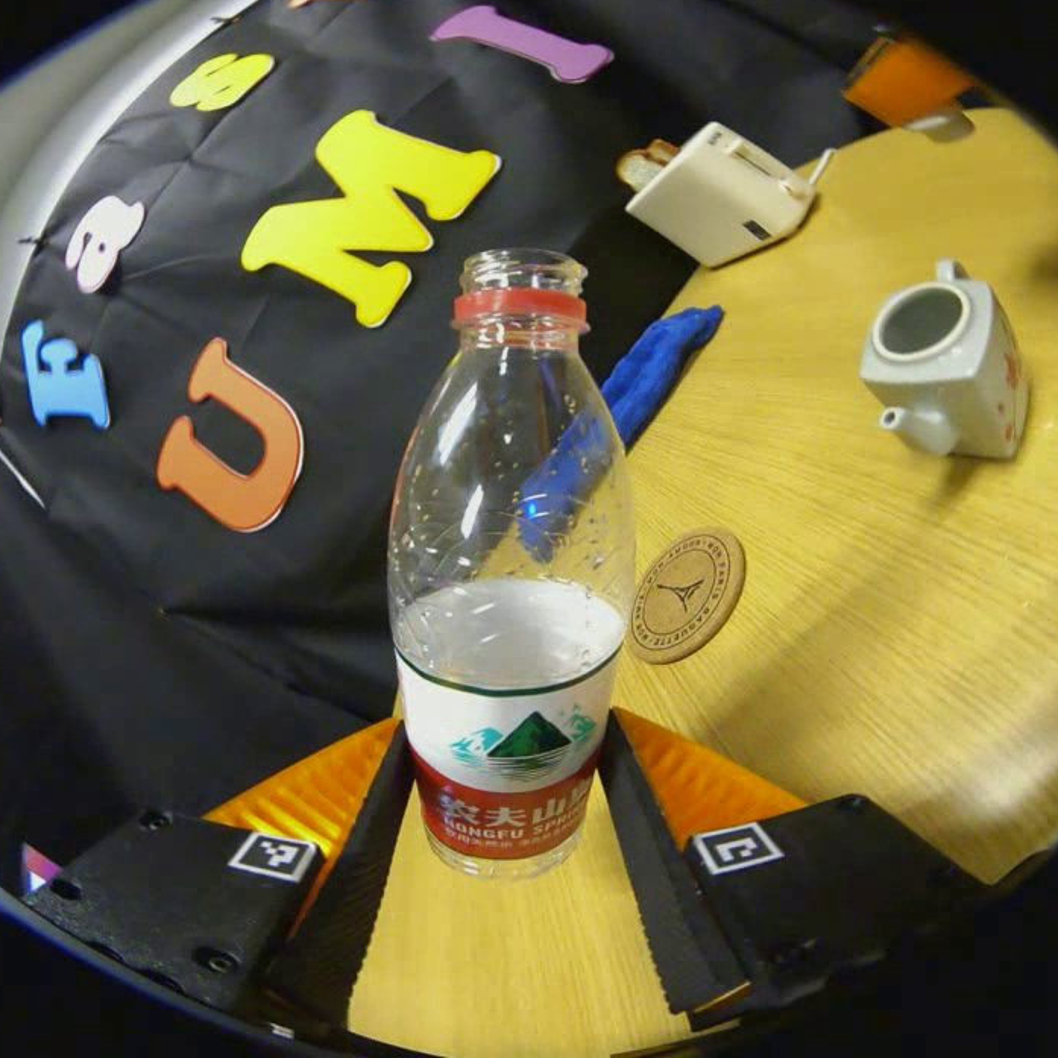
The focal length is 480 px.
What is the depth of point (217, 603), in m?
0.656
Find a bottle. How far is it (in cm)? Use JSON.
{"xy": [509, 569], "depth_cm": 9.1}
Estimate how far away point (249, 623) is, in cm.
68.0
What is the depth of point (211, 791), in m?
0.519
